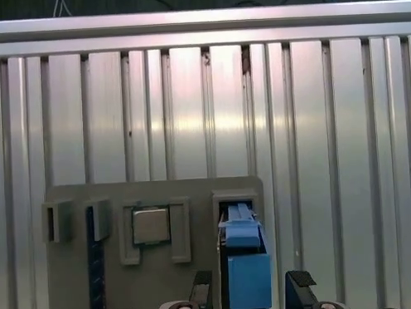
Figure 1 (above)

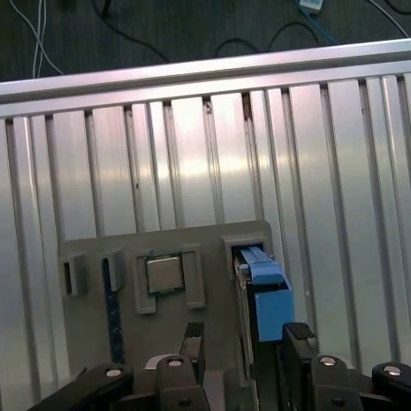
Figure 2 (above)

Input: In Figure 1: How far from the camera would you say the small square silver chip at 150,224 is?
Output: 30.2 cm
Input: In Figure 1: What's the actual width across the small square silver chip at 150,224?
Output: 3.2 cm
